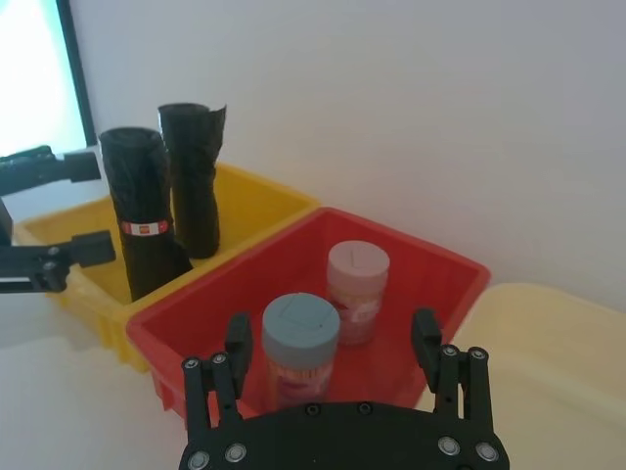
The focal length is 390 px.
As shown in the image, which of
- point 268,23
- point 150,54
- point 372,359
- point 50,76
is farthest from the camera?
point 50,76

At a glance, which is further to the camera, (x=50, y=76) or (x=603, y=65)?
(x=50, y=76)

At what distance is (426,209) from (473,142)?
0.083m

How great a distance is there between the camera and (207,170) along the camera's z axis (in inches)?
14.10

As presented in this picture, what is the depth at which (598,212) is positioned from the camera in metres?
0.305

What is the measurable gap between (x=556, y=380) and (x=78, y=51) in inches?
31.41

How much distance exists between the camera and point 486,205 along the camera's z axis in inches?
14.14

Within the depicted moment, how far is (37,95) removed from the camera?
26.91 inches

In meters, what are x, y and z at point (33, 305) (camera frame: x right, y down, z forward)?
(-0.261, 0.067, 0.362)

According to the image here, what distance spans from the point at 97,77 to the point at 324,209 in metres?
0.510

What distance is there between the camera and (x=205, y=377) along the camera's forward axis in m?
0.145

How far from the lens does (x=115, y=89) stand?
0.628 meters

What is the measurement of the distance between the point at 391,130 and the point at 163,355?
294 mm

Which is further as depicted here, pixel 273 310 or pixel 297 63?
pixel 297 63

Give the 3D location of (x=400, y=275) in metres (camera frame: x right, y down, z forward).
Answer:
(0.083, 0.037, 0.351)

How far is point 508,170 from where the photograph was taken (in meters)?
0.335

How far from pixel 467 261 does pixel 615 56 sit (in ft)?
0.570

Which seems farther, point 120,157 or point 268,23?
point 268,23

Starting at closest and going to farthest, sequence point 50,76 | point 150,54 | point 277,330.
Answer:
point 277,330 < point 150,54 < point 50,76

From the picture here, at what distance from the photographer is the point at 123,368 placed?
1.005ft

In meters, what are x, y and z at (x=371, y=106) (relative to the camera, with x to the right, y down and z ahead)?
(0.064, -0.132, 0.393)

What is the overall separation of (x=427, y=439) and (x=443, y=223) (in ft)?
1.033

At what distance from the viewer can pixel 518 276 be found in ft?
1.201
